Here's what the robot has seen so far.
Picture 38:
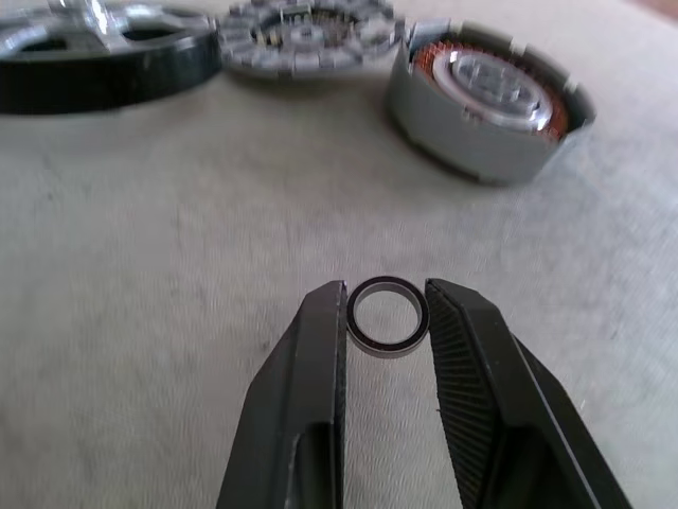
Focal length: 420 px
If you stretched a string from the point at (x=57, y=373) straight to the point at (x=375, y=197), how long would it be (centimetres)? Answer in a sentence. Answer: Measured point to point, the point at (x=57, y=373) and the point at (x=375, y=197) are 11.4 centimetres apart.
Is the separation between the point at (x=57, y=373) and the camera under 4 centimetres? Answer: no
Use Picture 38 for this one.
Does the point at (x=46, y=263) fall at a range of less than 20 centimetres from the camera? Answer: yes
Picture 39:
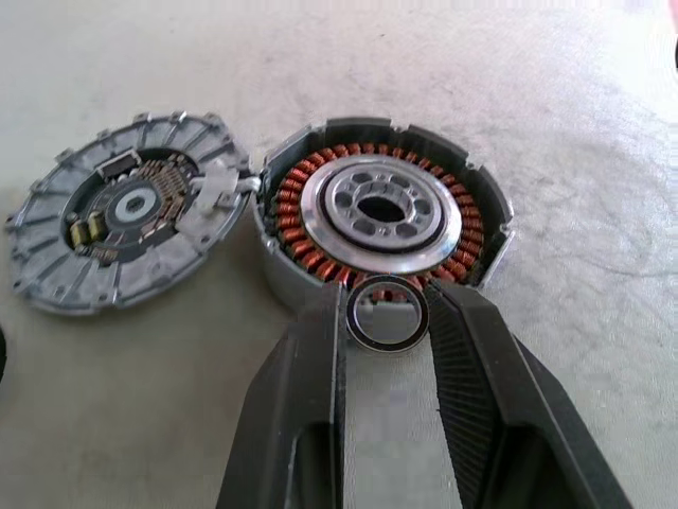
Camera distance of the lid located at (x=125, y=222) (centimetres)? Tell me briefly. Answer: The depth of the lid located at (x=125, y=222) is 14.4 centimetres.
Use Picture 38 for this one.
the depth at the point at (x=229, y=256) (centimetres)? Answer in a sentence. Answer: The image puts the point at (x=229, y=256) at a depth of 12.9 centimetres.
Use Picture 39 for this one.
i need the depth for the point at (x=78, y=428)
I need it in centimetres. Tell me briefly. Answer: The point at (x=78, y=428) sits 11.7 centimetres from the camera.
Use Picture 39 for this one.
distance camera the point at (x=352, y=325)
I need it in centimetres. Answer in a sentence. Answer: Measured from the camera, the point at (x=352, y=325) is 12.2 centimetres away.
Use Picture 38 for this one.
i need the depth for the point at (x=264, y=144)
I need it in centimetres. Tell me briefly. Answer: The depth of the point at (x=264, y=144) is 16.3 centimetres.
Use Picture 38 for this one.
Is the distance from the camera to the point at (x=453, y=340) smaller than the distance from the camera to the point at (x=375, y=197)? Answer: yes
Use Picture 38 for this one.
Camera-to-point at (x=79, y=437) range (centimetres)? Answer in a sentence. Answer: The range from the camera to the point at (x=79, y=437) is 9.2 centimetres.
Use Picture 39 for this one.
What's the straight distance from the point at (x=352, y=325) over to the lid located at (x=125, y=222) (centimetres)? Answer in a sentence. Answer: The 3D distance between the point at (x=352, y=325) and the lid located at (x=125, y=222) comes to 8.8 centimetres.
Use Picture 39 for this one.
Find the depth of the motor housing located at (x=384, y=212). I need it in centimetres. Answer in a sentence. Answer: The motor housing located at (x=384, y=212) appears at a camera distance of 15.0 centimetres.
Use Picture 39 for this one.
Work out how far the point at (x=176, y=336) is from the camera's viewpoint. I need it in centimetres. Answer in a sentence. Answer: The z-distance from the camera to the point at (x=176, y=336) is 13.6 centimetres.
